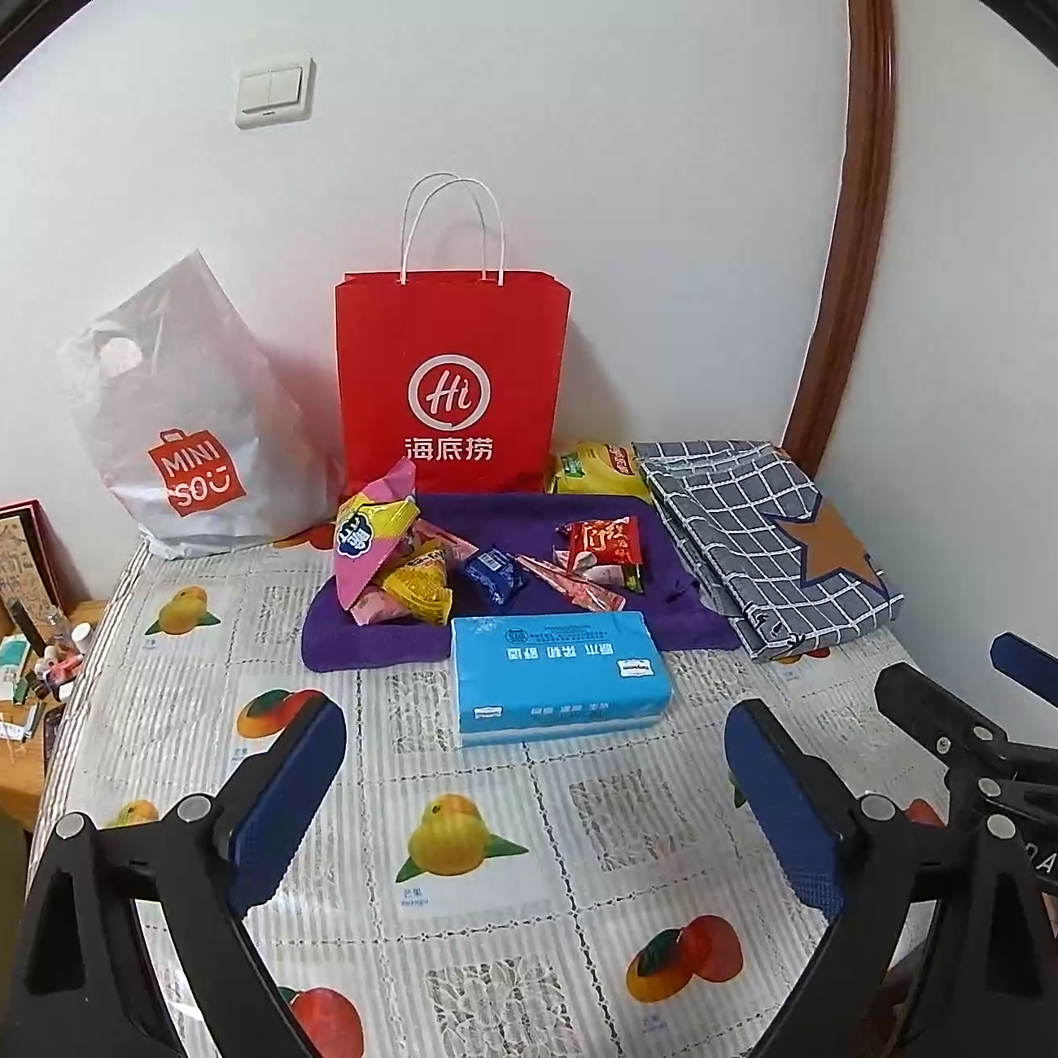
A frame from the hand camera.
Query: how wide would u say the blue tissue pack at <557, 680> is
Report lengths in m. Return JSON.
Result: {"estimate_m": 0.093}
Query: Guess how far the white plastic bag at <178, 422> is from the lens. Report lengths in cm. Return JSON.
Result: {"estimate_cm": 36.2}
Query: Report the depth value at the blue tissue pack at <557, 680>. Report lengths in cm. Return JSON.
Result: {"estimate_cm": 33.9}
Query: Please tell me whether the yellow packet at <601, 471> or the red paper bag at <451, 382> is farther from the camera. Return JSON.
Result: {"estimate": "yellow packet"}
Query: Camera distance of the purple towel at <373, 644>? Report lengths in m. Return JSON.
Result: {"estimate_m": 0.383}
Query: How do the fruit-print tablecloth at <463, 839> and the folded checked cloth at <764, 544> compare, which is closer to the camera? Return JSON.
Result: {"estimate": "fruit-print tablecloth"}
